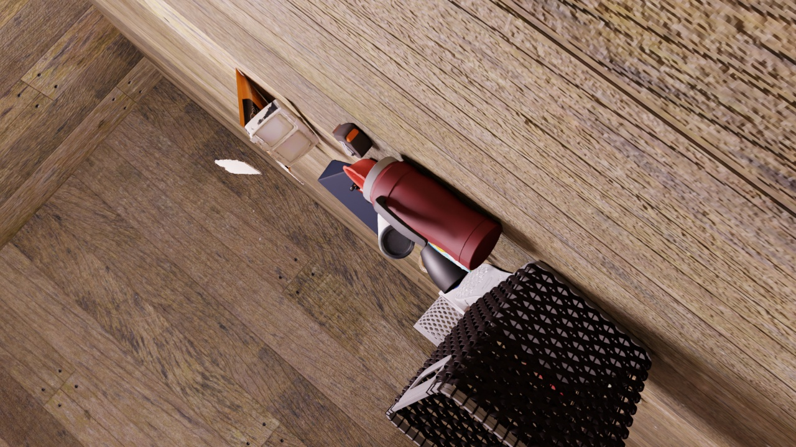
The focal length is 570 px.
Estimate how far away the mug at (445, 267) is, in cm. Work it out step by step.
Edges: (420, 251), (461, 281)
Actual span across the line of sight ≈ 10.8 cm
Span in pixels = √((461 - 420)² + (281 - 251)²) = 51 px
Depth = focal length · actual span / span in pixels = 570 · 10.8 / 51 = 120.7 cm
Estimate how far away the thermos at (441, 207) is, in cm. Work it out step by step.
Edges: (370, 169), (491, 251)
Actual span across the line of sight ≈ 20.9 cm
Span in pixels = √((491 - 370)² + (251 - 169)²) = 146 px
Depth = focal length · actual span / span in pixels = 570 · 20.9 / 146 = 81.6 cm
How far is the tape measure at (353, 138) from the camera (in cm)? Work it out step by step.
Edges: (337, 125), (366, 153)
Actual span across the line of sight ≈ 6.5 cm
Span in pixels = √((366 - 337)² + (153 - 125)²) = 40 px
Depth = focal length · actual span / span in pixels = 570 · 6.5 / 40 = 92.6 cm
